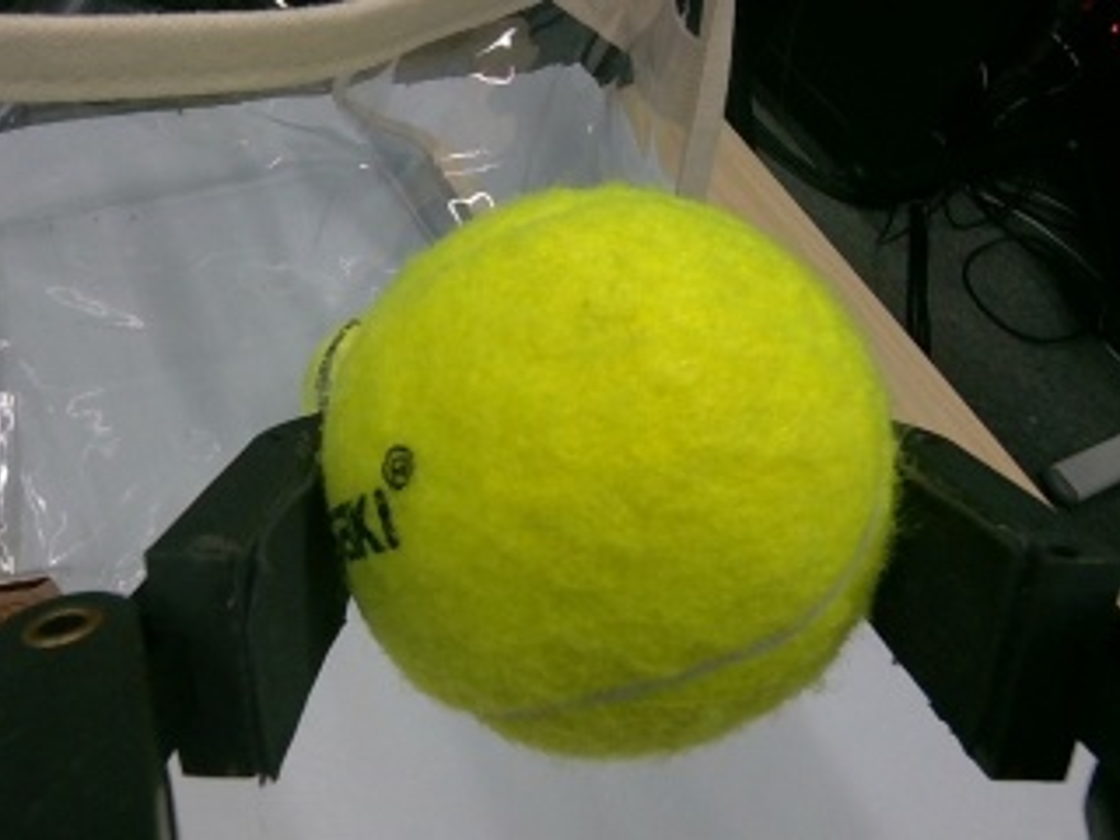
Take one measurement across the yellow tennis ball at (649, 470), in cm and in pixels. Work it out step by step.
True span ≈ 5.8 cm
Endpoints: (323, 470), (890, 470)
Apparent span = 890 − 323 = 567 px
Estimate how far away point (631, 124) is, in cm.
45.8
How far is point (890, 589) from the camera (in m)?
0.089
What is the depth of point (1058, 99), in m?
1.532
